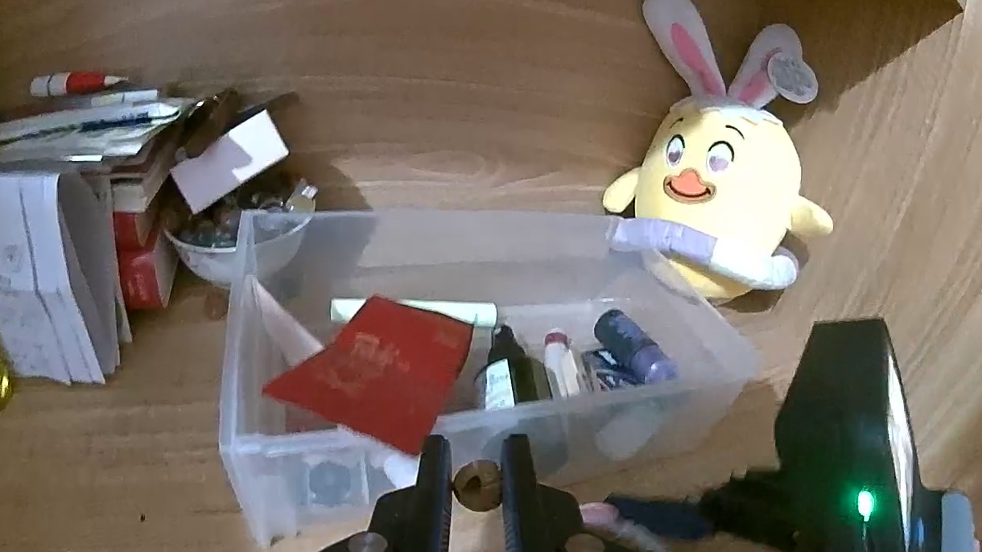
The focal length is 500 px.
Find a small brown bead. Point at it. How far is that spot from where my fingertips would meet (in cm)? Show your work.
Where the fingertips would meet: pixel (477, 455), depth ~ 13.1 cm
Small brown bead: pixel (477, 488), depth ~ 12.2 cm
Forward = object depth - fingertip depth = 12.2 - 13.1 = -0.9 cm
Right of the fingertips ~ 0.0 cm
Down from the fingertips ~ 0.7 cm
Total distance = sqrt(forward**2 + right**2 + down**2) = sqrt((-0.9)**2 + 0.0**2 + 0.7**2) = 1.1 cm
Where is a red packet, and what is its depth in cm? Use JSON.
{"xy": [375, 382], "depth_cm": 17.7}
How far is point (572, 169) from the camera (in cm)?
44.4
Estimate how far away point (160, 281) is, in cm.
26.7
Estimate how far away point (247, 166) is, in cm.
27.1
